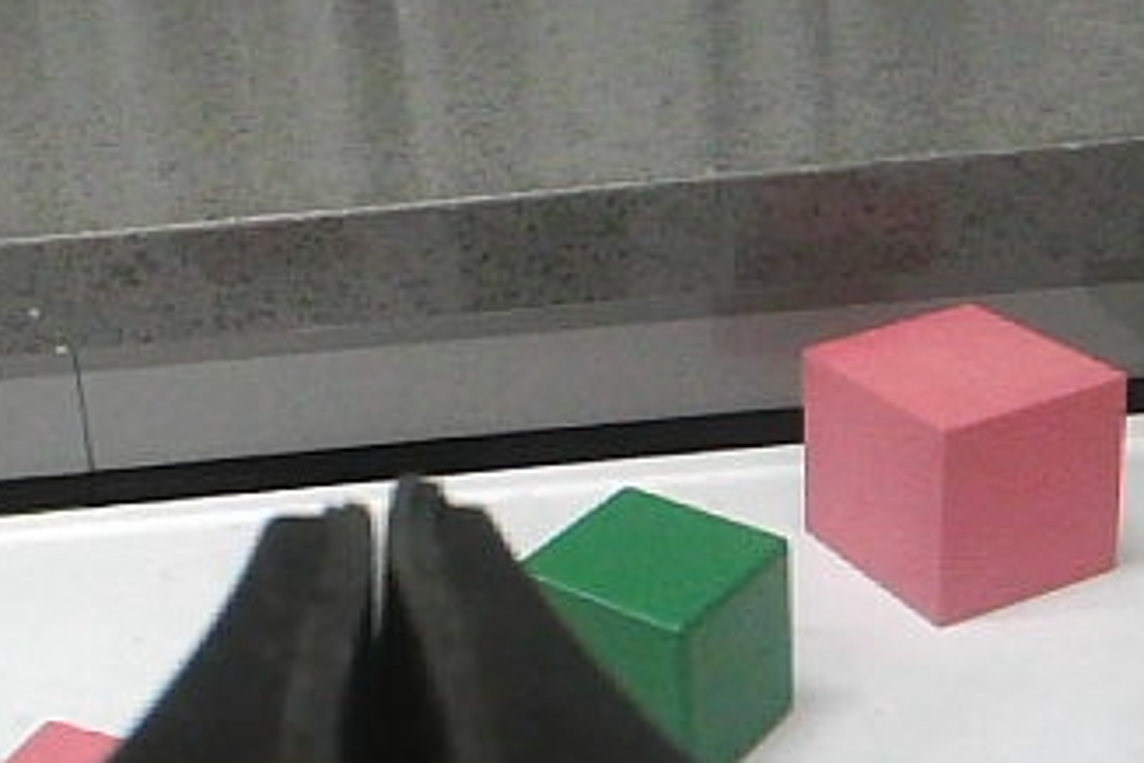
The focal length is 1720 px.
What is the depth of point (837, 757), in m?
0.417
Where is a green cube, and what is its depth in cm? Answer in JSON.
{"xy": [669, 589], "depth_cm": 40.0}
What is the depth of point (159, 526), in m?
0.549
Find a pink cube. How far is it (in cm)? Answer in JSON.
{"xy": [967, 439], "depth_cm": 44.5}
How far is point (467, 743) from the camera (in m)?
0.082
